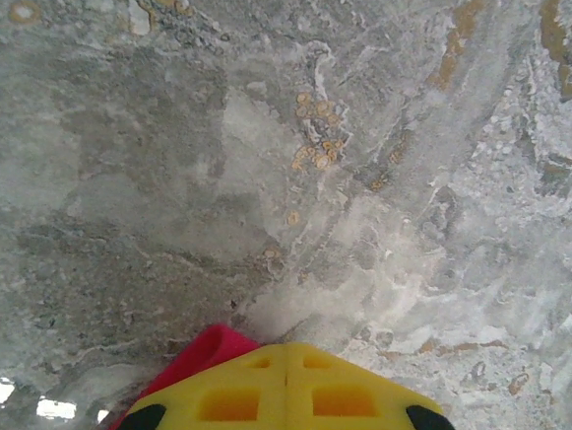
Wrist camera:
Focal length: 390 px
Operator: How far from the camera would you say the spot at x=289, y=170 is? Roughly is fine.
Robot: 86mm or so.
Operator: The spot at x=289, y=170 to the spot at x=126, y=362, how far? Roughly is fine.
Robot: It's about 57mm.
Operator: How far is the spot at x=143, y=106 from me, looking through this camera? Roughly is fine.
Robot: I'd say 74mm.
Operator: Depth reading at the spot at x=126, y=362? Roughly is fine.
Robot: Maybe 85mm.
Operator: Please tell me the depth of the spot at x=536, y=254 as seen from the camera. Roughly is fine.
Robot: Roughly 118mm.
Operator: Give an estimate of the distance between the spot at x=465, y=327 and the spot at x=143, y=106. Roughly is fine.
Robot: 107mm or so.
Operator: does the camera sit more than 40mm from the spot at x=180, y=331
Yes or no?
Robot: Yes
